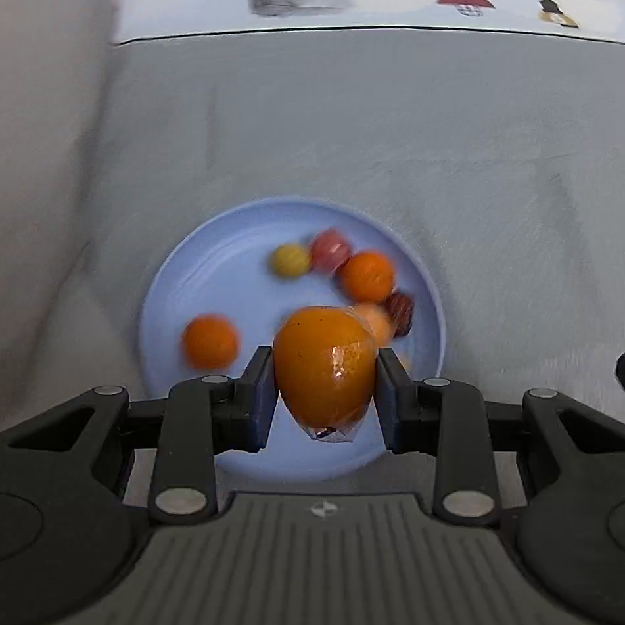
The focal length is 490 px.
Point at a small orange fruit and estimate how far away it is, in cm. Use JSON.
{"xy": [322, 348], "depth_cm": 13.4}
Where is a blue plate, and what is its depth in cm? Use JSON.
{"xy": [216, 271], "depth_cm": 34.1}
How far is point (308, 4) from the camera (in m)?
0.539
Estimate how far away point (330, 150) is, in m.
0.423
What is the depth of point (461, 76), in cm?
49.0
